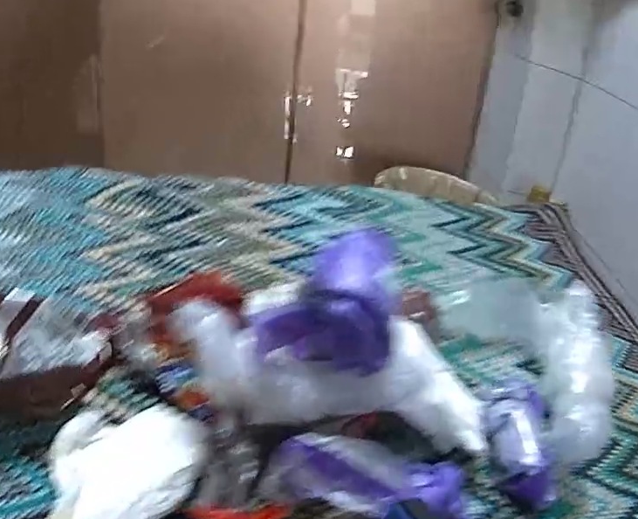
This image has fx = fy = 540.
How far does point (428, 15) lie from the point of view of this shot in inches? Answer in JSON.
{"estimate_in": 44.3}
From this vantage point, how far off is point (105, 167) in inches? Answer in JSON.
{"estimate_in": 48.6}
is point (284, 237) behind point (176, 53) depth-wise
Answer in JSON.
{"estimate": false}
In three-dimensional space, how far apart are point (284, 237) and point (147, 84) in inches? Answer in JSON.
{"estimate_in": 35.8}
does point (147, 84) sit further than 20 inches away from the lens
Answer in JSON.
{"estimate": true}
Report the depth value at point (232, 69). In inches, please. Answer in JSON.
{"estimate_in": 45.5}
